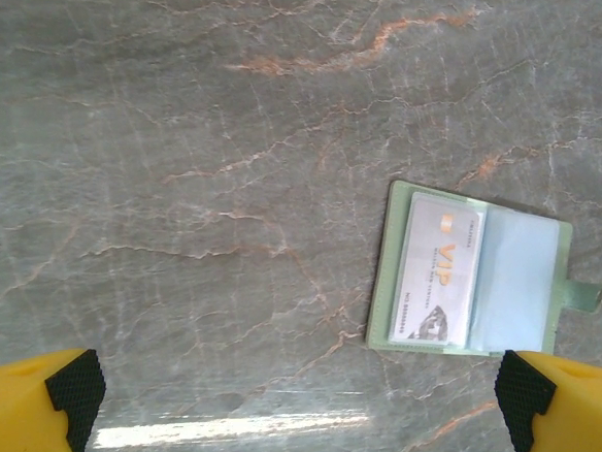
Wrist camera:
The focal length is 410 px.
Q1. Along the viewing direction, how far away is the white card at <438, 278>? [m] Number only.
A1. 0.261

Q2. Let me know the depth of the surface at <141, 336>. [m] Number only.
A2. 0.206

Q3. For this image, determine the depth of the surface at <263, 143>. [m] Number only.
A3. 0.223

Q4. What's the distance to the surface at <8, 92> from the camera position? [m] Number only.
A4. 0.180

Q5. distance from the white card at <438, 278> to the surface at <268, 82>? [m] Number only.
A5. 0.160

